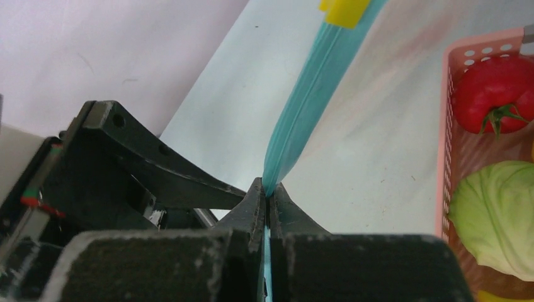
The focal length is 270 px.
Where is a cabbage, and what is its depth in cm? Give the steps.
Location: (492, 201)
Edge pixels: (491, 165), (491, 267)
Apparent span = 267 - 165 = 102 px
Real span ≈ 9.0 cm
Depth = focal length * real span / apparent span = 270 * 9.0 / 102 = 23.8 cm
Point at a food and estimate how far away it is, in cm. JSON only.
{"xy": [492, 100], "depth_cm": 26.6}
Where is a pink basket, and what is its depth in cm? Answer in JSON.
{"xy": [470, 151], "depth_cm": 31.4}
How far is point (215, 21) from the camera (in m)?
0.70
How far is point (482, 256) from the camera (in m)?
0.23
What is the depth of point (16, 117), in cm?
54.0
